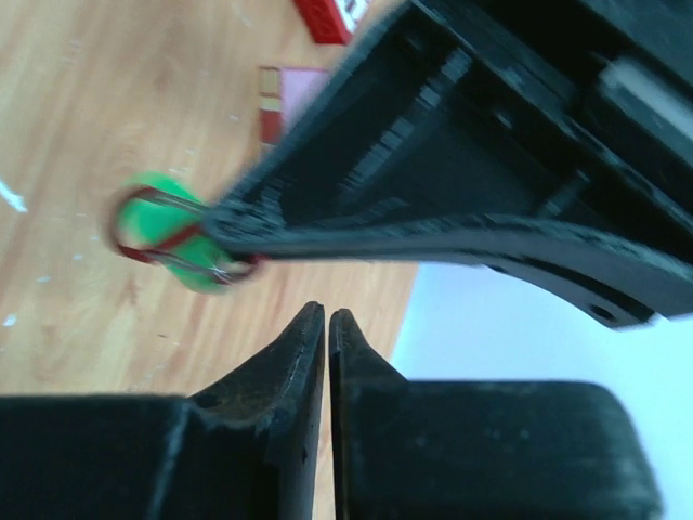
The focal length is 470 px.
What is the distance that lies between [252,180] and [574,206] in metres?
0.078

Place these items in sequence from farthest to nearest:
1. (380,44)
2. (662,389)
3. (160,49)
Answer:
(662,389)
(160,49)
(380,44)

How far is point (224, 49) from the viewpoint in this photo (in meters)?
0.321

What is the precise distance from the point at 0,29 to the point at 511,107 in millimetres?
234

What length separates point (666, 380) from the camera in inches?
23.39

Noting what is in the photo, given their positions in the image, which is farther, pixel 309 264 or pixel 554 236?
pixel 309 264

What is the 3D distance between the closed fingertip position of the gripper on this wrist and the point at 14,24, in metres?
0.207

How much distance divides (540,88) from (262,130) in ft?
0.977

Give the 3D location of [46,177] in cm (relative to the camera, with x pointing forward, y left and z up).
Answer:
(24.2, 15.8, 4.4)

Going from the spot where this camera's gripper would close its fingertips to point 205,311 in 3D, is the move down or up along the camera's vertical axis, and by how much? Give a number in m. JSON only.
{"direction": "down", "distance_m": 0.023}

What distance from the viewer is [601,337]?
63.6 cm

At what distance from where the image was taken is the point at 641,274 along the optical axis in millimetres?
96

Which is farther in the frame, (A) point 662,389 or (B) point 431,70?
(A) point 662,389

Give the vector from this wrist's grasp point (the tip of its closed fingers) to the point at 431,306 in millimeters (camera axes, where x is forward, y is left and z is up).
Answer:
(598, -143, -56)

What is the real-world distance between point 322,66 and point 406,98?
0.332 meters

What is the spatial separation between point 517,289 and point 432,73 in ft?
2.075

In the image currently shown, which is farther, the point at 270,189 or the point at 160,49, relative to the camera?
the point at 160,49

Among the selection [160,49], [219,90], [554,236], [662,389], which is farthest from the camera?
[662,389]

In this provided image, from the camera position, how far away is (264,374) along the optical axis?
0.292ft

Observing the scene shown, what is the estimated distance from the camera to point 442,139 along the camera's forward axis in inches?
4.52

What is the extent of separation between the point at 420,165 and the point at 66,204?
222 mm

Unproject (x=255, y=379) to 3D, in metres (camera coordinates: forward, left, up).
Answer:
(0.085, 0.017, -0.022)

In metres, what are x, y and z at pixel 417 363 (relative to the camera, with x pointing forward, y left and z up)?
(0.737, -0.112, -0.164)

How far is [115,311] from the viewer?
0.969 ft

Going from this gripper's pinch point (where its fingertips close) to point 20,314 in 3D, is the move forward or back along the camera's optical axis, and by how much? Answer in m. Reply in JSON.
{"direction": "forward", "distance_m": 0.097}

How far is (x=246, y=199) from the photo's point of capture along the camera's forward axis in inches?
4.76

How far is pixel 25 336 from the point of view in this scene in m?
0.251
